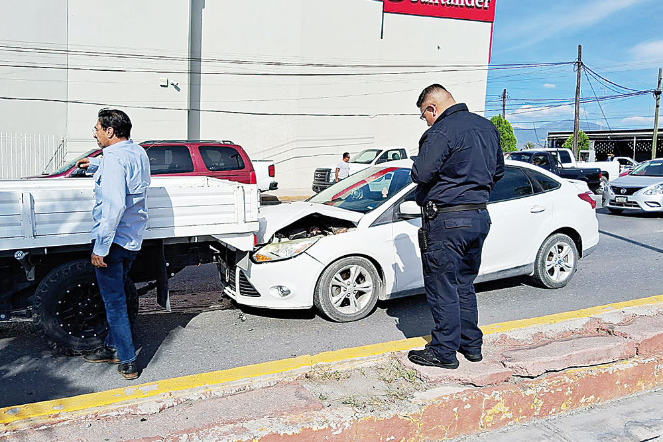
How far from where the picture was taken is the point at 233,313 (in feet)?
19.6

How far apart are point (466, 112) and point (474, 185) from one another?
1.65 ft

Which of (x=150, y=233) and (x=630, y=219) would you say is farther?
(x=630, y=219)

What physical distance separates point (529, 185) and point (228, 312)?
3665 mm

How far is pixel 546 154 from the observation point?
19062 mm

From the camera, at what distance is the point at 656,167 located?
51.4 feet

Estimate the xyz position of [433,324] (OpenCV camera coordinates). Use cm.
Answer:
(98, 99, 565)

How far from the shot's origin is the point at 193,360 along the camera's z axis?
4.76 metres

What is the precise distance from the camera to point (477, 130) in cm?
391

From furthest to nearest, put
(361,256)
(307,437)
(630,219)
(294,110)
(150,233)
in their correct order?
(294,110) → (630,219) → (361,256) → (150,233) → (307,437)

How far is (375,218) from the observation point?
5.84m

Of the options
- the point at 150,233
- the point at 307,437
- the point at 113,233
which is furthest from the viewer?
the point at 150,233

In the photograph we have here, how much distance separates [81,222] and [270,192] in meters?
20.1

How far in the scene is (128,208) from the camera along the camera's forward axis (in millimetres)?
4121

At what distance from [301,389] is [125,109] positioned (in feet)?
69.3

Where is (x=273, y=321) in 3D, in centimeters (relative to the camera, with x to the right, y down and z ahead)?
(-56, 97, 573)

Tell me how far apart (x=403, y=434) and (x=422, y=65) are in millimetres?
29945

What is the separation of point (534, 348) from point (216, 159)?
29.4 feet

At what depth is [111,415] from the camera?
3.27 meters

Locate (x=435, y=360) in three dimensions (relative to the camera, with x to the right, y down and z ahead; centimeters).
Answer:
(69, 92, 394)

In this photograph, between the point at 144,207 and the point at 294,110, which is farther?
the point at 294,110

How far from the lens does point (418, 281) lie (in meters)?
5.93

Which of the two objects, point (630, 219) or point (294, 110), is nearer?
point (630, 219)
